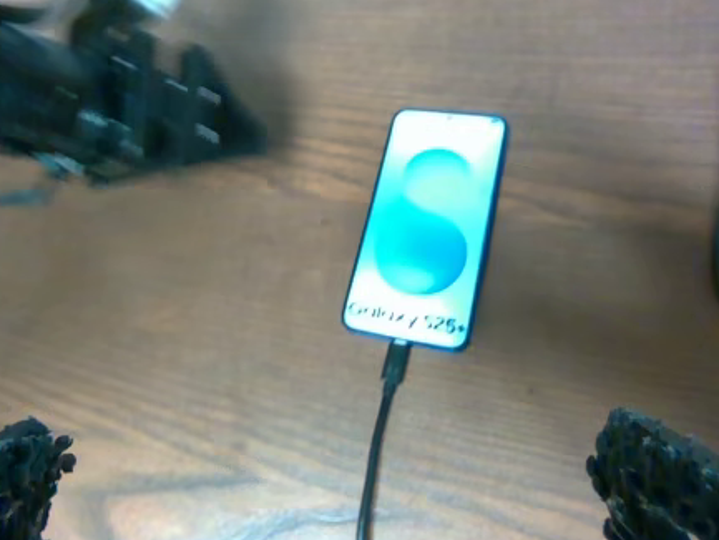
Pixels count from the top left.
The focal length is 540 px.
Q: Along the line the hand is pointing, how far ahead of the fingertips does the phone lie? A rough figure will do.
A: Roughly 25cm.
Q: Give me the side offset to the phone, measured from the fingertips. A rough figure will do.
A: 7cm right.
